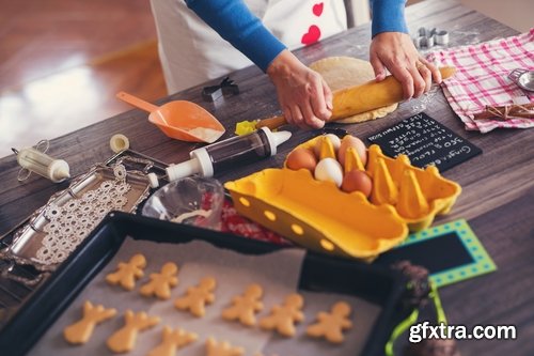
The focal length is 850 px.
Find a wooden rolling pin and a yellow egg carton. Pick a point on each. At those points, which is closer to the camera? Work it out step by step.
Wooden rolling pin: pixel (361, 98), depth ~ 130.6 cm
Yellow egg carton: pixel (316, 213), depth ~ 116.1 cm
Compare the depths: 116.1 < 130.6
Answer: yellow egg carton
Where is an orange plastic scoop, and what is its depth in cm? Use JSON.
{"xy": [179, 119], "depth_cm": 141.0}
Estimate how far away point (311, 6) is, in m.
1.58
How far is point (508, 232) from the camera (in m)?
1.11
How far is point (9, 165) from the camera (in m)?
1.42
